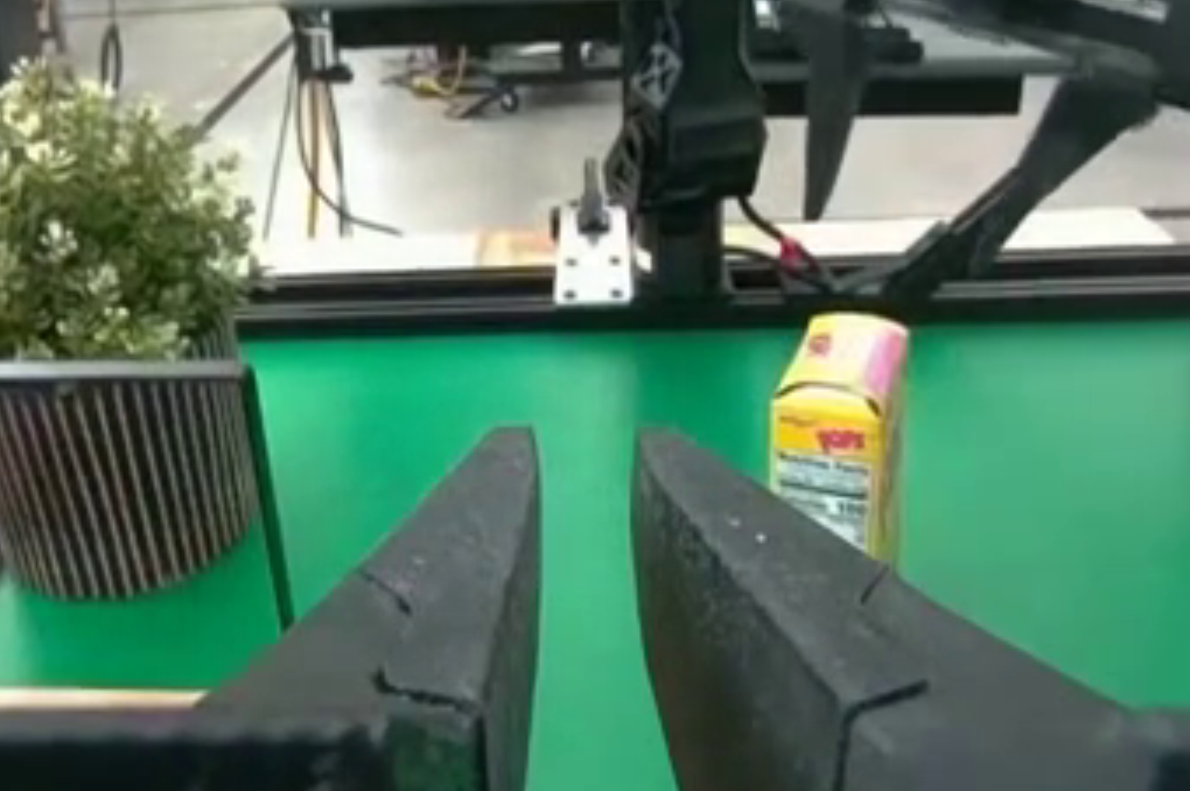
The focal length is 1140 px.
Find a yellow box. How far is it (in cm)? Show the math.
Pixel: (841, 393)
Endpoints: (770, 433), (896, 440)
Size in pixels = sqrt((896 - 770)^2 + (440 - 433)^2) = 126 px
Actual size: about 4.5 cm
Distance = focal length * actual size / size in pixels = 1140 * 4.5 / 126 = 40.7 cm
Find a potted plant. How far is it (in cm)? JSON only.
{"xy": [71, 260], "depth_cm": 46.4}
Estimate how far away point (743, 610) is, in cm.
7.2
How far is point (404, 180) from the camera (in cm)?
339.4
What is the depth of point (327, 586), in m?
0.53
